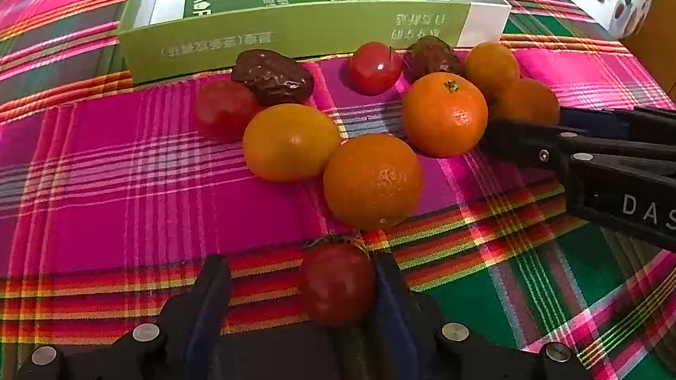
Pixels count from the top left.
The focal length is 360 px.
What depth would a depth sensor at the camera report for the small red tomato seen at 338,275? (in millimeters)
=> 103 millimetres
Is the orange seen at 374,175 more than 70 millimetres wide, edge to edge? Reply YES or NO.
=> NO
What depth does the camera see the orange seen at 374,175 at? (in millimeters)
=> 118 millimetres
